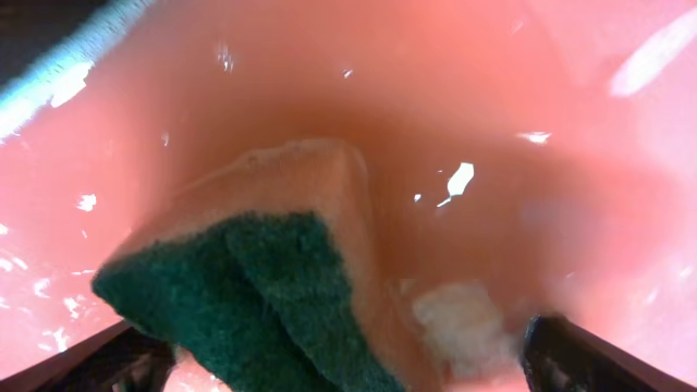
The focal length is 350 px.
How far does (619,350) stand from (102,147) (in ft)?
0.372

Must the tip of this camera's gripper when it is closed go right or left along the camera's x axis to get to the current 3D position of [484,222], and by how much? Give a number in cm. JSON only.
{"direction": "right", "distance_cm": 3.2}

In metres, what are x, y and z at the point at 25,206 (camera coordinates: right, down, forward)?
(-0.074, 0.002, 0.080)

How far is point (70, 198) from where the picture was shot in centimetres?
7.9

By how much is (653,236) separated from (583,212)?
0.019m

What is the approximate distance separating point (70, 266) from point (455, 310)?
0.096 meters

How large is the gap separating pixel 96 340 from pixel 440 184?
0.254 ft

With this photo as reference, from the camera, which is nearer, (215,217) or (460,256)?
(215,217)

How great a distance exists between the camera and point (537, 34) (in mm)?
65

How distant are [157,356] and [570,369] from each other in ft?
0.306

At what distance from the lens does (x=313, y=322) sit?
62 millimetres

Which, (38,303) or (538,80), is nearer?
(538,80)

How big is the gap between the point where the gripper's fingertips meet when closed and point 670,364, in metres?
0.089

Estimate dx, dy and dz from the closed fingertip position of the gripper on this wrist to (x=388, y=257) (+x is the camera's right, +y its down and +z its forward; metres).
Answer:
(0.010, -0.020, -0.013)

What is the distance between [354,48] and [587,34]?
0.143ft

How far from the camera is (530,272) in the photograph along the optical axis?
8.6 cm

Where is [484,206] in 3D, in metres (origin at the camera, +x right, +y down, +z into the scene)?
(0.030, 0.002, 0.079)

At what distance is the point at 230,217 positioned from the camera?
0.060 m

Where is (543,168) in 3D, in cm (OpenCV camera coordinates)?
(4.2, -0.6, 7.6)

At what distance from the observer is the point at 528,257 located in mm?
84

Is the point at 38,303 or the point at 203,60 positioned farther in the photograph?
the point at 38,303

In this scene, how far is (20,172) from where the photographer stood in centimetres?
7.7

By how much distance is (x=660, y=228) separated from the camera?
0.081 m

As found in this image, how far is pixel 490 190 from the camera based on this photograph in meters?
0.078
